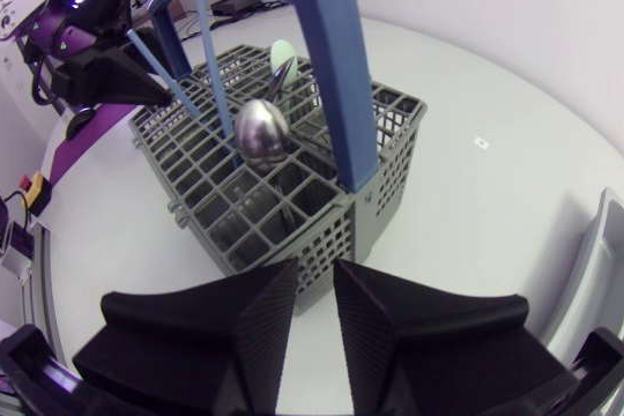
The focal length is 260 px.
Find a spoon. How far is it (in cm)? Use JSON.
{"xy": [264, 125], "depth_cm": 12.3}
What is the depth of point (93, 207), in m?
0.31
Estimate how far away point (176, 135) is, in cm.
16.1
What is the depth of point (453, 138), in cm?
28.7
